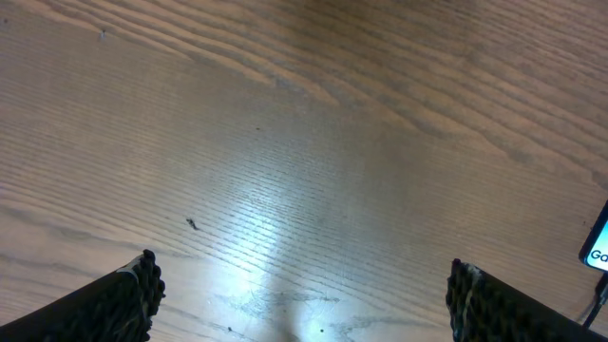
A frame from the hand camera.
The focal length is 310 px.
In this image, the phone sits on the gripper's right.
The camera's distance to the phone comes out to 29 cm.
